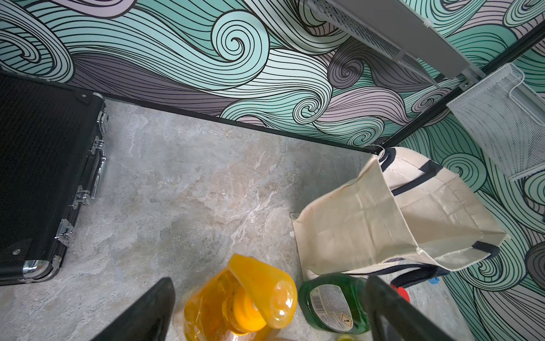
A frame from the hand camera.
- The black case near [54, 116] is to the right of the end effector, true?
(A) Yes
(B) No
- B
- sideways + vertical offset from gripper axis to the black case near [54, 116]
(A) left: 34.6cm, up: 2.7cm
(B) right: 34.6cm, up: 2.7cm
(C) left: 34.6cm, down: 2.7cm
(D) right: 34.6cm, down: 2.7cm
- A
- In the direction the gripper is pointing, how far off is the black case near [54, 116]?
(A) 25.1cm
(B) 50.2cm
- A
